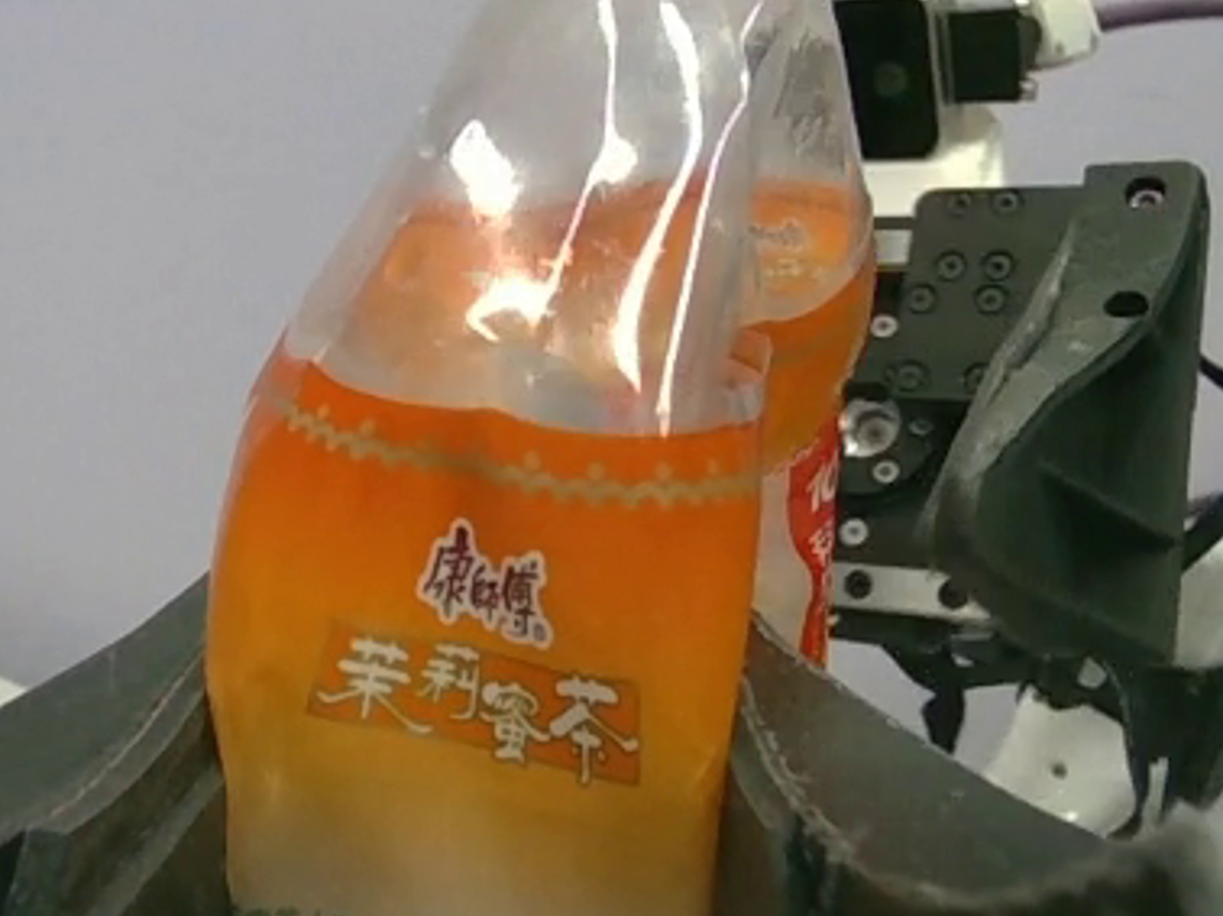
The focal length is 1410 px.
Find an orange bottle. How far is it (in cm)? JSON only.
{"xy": [551, 367], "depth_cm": 9.6}
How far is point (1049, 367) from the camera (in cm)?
24.0
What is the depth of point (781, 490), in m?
0.113
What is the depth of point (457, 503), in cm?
9.5
